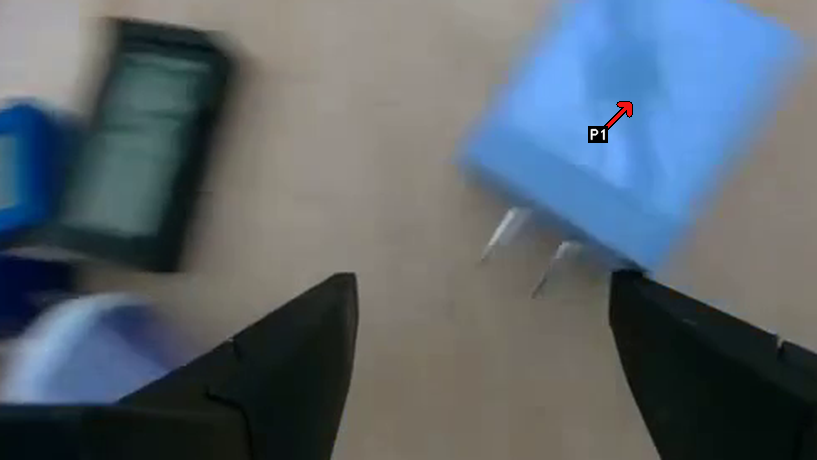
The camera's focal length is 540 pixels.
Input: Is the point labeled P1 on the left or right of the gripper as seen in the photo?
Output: right
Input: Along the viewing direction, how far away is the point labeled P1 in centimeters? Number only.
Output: 10.8
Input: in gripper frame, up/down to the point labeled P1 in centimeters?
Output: up 3.6
